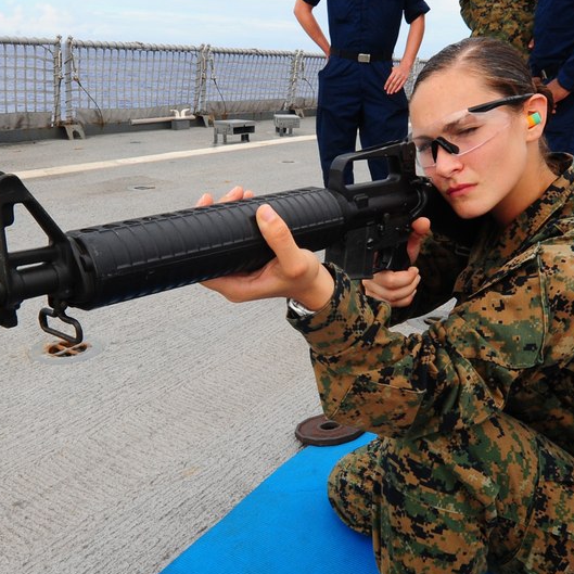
- Is the navy blue trousers located at (x=357, y=112)'s width under 28 centimeters? Yes or no?
- no
- Which sits further from the lens, the clear safety glasses located at (x=467, y=131) or the navy blue trousers located at (x=357, y=112)?
- the navy blue trousers
- Quick question, how long is the clear safety glasses located at (x=467, y=131)? Round it.
- around 17 centimeters
- Where along the depth axis is the digital camouflage trousers located at (x=492, y=523), counting from the camera? Round it.
- around 103 centimeters
